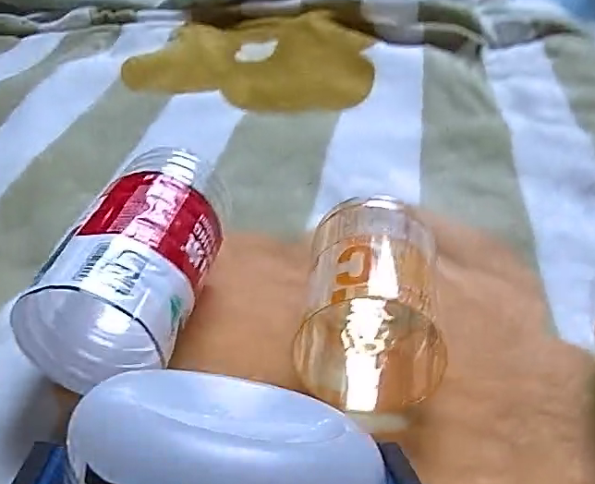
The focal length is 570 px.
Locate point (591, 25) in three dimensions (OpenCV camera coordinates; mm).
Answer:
(458, -340, 748)

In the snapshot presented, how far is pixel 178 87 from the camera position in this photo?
481 millimetres

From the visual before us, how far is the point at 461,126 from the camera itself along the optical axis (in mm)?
430

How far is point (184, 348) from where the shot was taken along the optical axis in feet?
0.80

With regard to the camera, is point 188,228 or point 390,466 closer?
point 390,466

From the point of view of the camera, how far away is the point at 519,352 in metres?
0.24

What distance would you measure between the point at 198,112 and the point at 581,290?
310 mm

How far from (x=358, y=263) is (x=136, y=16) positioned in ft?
1.79

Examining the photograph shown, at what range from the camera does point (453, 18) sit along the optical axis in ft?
1.88

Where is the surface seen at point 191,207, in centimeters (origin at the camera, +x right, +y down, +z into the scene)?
(-4.7, -1.6, 25.4)

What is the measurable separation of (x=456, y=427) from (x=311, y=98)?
12.47 inches

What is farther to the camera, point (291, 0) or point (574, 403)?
point (291, 0)

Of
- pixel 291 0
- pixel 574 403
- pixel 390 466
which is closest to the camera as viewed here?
pixel 390 466

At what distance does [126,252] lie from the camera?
0.697 ft

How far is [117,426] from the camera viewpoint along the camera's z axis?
0.09m

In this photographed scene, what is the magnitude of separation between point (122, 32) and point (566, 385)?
1.891 ft

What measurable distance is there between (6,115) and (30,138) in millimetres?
54

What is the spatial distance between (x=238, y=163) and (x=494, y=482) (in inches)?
10.45

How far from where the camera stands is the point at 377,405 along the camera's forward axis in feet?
0.71

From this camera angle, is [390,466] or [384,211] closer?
[390,466]

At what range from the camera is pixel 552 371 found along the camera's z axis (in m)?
0.23

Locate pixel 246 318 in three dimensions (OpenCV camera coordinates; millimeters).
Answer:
(-24, 35, 263)

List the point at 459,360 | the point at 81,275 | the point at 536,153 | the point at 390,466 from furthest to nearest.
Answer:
the point at 536,153 > the point at 459,360 > the point at 81,275 > the point at 390,466
